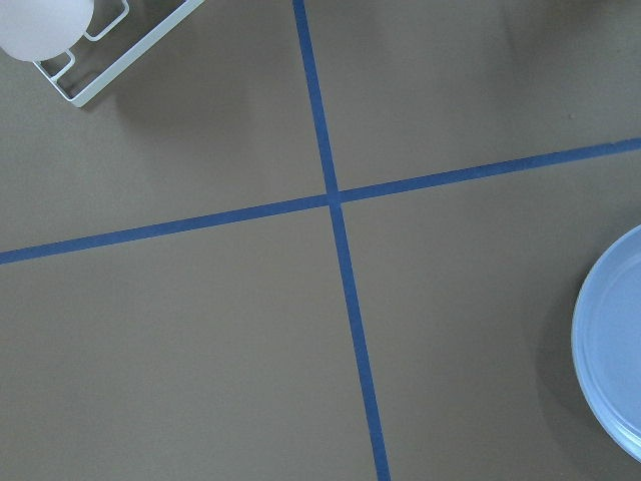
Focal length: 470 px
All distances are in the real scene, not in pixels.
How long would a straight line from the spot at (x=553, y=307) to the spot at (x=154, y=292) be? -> 32.3 cm
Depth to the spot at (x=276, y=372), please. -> 37.5 cm
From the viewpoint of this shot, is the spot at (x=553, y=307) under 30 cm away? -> no
